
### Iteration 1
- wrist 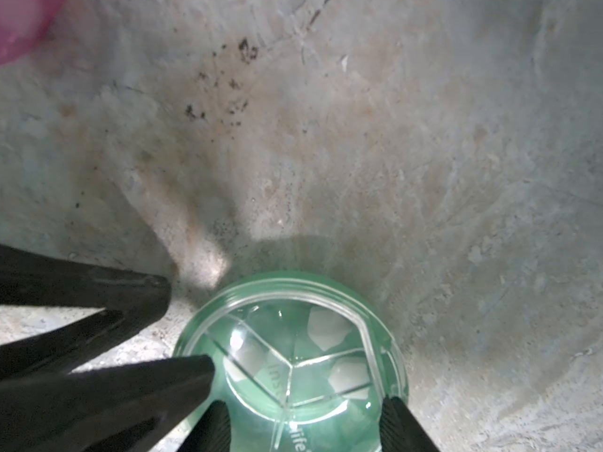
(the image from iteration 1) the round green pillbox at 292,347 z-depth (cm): 11

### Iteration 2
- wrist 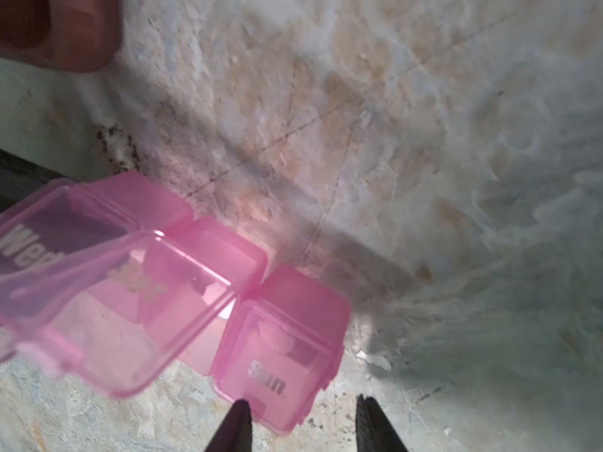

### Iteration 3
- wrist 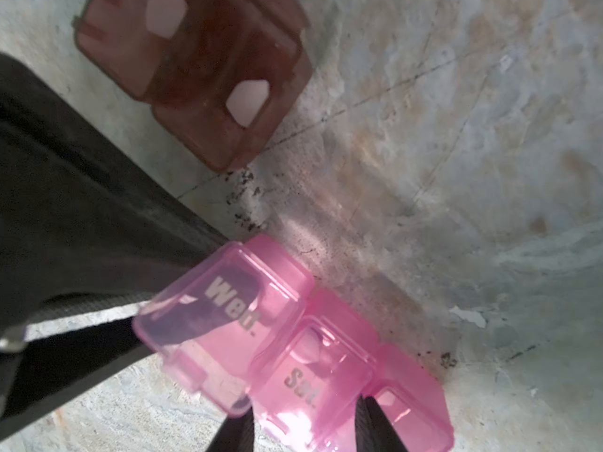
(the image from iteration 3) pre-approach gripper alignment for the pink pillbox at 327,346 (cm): right: 1, then up: 2

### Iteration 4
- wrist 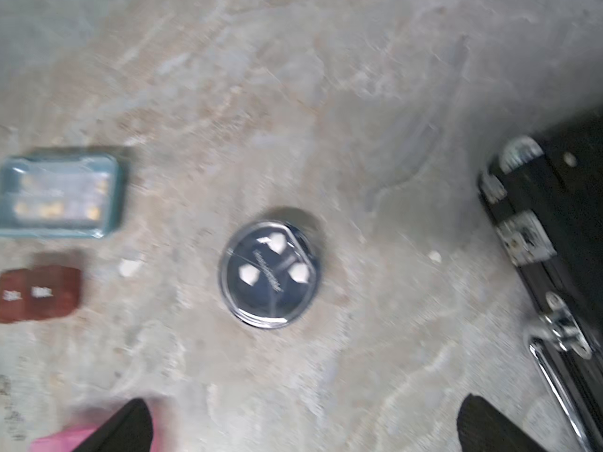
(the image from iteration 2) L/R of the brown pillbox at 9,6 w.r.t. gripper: left
